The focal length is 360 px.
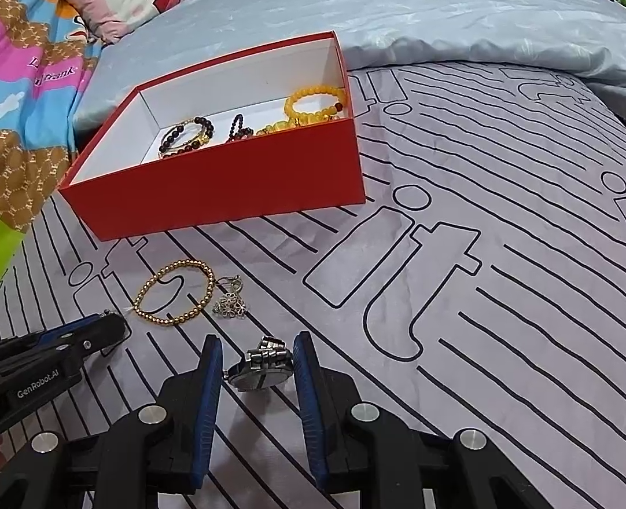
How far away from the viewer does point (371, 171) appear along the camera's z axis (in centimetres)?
25.5

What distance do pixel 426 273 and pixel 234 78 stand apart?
27.9cm

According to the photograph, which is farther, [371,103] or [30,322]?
[371,103]

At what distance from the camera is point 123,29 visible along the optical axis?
70.6cm

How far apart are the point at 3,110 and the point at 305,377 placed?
621 mm

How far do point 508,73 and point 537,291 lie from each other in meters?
0.275

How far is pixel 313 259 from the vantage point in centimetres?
21.9

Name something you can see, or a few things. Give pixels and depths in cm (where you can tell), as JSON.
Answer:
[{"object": "pale blue quilt", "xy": [458, 14], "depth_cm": 36.9}, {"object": "silver watch", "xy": [261, 370]}]

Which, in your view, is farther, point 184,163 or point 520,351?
point 184,163

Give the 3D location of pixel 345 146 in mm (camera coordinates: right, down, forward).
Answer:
(20, -62, 203)

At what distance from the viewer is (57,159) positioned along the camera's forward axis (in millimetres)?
405

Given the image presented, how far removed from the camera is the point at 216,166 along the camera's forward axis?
0.697 ft

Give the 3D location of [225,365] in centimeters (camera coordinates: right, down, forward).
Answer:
(-4.7, 6.1, 18.6)

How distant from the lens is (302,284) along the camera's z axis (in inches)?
8.23

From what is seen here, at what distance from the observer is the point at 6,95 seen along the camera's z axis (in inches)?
15.55

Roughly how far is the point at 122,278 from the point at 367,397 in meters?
0.192

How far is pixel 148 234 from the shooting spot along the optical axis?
0.265m

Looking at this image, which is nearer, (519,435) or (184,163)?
(519,435)
